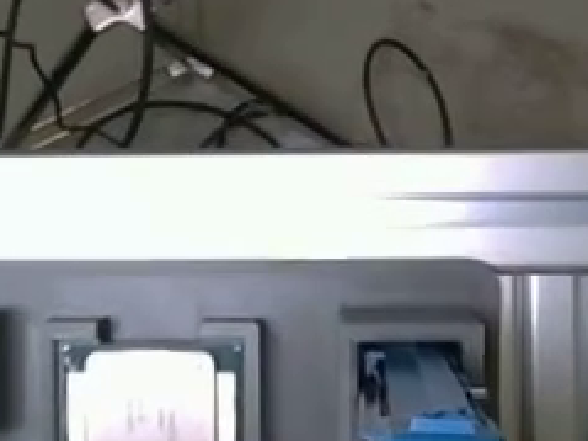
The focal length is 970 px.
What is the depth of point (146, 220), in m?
0.298
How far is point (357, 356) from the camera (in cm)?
26.1
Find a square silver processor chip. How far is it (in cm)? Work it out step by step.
Position in the image: (141, 400)
Opposite edges: (82, 422), (215, 422)
Size in the image = 215 - 82 = 133 px
True size ≈ 3.9 cm
Distance = focal length · true size / size in the image = 970 · 3.9 / 133 = 28.4 cm
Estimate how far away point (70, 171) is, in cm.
29.9
